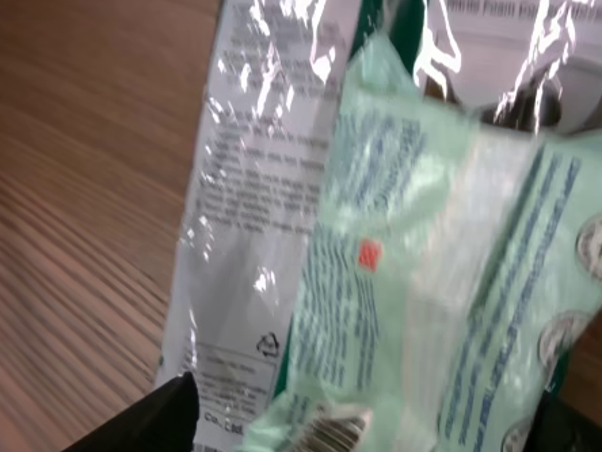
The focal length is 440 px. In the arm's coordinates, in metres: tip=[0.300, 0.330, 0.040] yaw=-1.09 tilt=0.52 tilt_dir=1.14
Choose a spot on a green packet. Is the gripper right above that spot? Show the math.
Green packet: pixel (484, 231)
Where the gripper would land: (403, 342)
Gap right in the image ≈ 0.028 m
Gap up in the image ≈ 0.036 m
Image right, in the arm's axes = (cos(yaw), sin(yaw)) = (cos(-1.09), sin(-1.09)) = (0.462, -0.887)
Image up, in the arm's axes = (-sin(yaw), cos(yaw)) = (0.887, 0.462)
Move = gap right * image right + gap up * image up = 0.028 * (0.462, -0.887) + 0.036 * (0.887, 0.462) = (0.045, -0.008) m
New position = tip + move = (0.300, 0.330) + (0.045, -0.008) = (0.345, 0.322) m
Distance to move = sqrt(0.045^2 + (-0.008)^2) = 0.046 m
Lined up (within 0.02 m)? 0.046 >= 0.02, so no
